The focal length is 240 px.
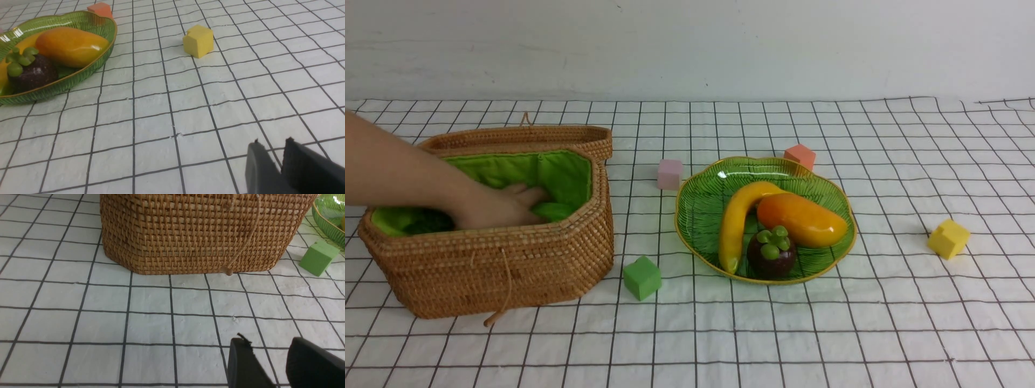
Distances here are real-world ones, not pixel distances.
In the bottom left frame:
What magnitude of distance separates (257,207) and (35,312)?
0.251m

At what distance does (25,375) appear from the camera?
0.197m

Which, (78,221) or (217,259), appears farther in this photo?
(78,221)

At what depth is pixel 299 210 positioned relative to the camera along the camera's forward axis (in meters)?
0.279

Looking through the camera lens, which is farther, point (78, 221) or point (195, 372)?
point (78, 221)

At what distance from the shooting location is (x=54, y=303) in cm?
25.2

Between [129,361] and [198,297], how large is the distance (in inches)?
4.39

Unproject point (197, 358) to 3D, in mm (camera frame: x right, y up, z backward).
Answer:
(23, -61, -229)

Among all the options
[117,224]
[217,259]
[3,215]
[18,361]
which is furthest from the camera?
[3,215]

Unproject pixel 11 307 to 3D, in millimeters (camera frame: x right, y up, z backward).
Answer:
(-160, -14, -241)

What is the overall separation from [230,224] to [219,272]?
70mm

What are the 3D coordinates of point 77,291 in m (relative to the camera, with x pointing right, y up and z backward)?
(-0.106, 0.003, -0.268)

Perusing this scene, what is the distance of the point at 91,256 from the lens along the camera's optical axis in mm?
311

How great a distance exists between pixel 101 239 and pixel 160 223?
0.403 ft

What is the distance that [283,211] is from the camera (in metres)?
0.274

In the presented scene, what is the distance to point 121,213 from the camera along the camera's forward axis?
25.4 centimetres

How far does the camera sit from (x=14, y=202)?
0.376m

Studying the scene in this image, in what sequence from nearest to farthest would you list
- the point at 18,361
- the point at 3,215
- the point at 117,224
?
the point at 18,361
the point at 117,224
the point at 3,215

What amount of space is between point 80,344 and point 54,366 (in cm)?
2.8

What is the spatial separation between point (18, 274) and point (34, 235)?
0.251 feet

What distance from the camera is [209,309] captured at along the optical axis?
0.275 m

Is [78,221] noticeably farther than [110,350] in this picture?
Yes

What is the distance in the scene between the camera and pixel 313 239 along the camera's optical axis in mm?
427
